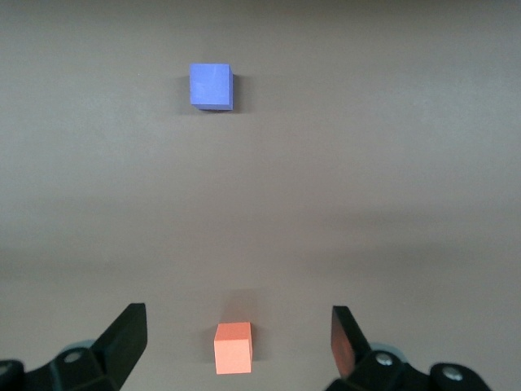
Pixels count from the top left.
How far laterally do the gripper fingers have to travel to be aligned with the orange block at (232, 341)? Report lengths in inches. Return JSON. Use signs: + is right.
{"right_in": -1.5}
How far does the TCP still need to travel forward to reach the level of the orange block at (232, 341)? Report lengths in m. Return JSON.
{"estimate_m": 0.353}
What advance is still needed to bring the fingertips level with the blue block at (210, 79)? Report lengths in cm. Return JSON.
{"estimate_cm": 33.5}
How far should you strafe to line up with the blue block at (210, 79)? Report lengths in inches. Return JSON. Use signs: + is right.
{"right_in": -2.5}
